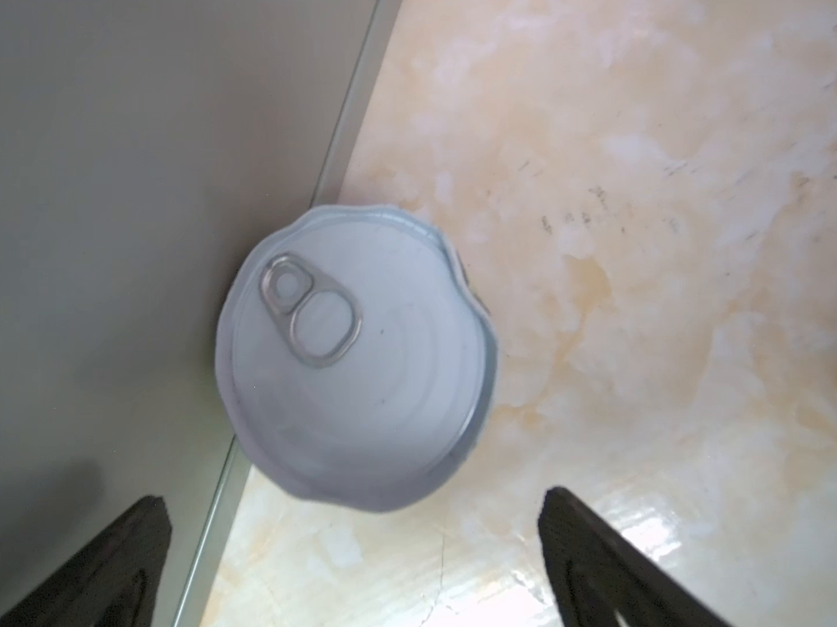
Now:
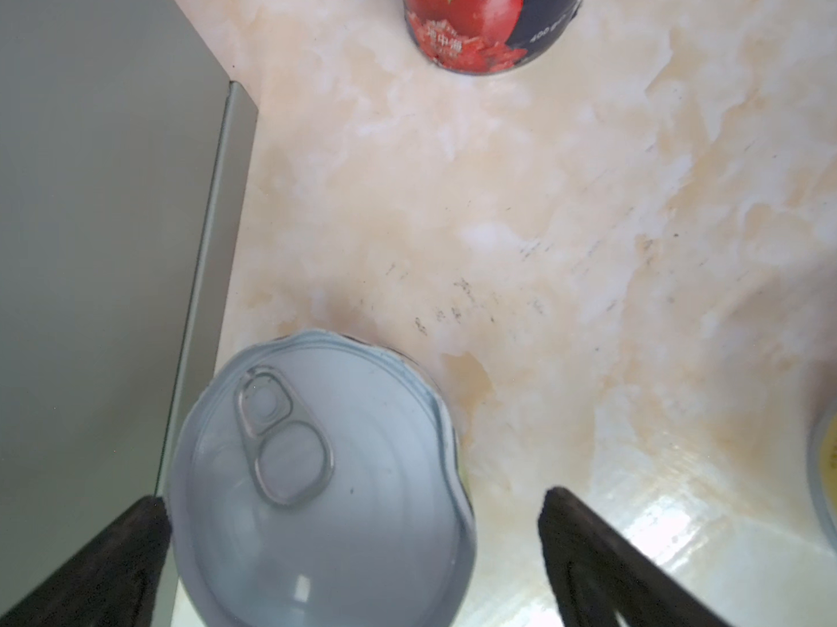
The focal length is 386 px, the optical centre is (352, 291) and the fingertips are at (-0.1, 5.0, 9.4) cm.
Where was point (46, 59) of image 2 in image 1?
out of view
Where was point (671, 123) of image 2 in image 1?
out of view
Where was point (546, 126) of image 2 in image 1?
[716, 48]
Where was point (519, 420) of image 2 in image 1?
[633, 327]
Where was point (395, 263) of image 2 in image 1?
[529, 160]
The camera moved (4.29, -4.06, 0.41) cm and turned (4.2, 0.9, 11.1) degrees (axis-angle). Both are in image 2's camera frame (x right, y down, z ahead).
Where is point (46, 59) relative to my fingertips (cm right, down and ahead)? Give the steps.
In image 1: out of view, so can't triangulate
Depth by eye ≈ 9.2 cm
Right of the camera ≈ -7.3 cm
Down from the camera ≈ -5.2 cm
From the fingertips = (right, down, depth) − fingertips = (-7.3, -5.2, 9.2) − (-0.1, 5.0, 9.4) = (-7.2, -10.2, -0.2) cm
Between the fingers? no
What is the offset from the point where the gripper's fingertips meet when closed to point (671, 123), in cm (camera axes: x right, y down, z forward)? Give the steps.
In image 1: out of view, so can't triangulate
Depth by eye ≈ 14.5 cm
Right of the camera ≈ 12.0 cm
Down from the camera ≈ -5.9 cm
From the fingertips = (right, down, depth) − fingertips = (12.0, -5.9, 14.5) − (-0.1, 5.0, 9.4) = (12.1, -10.9, 5.1) cm
Between the fingers? no
